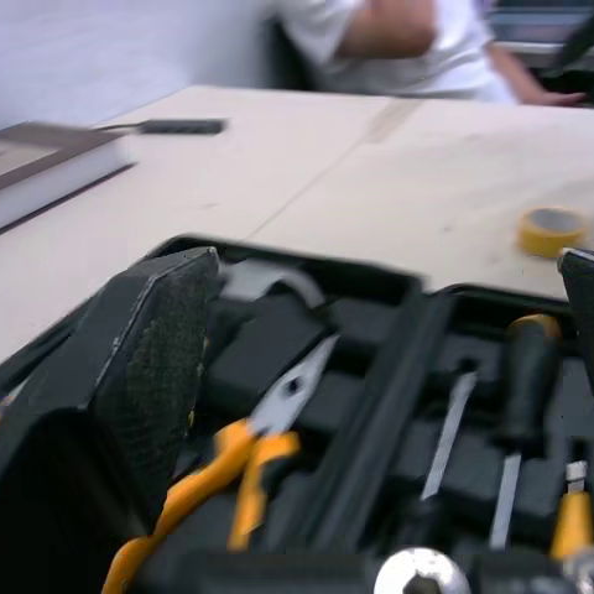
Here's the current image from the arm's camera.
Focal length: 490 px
> What's the camera's distance to the yellow tape roll at (547, 229)?
34.5 centimetres
> How wide is the yellow tape roll at (547, 229) where the fingers would close on it?
4.3 centimetres
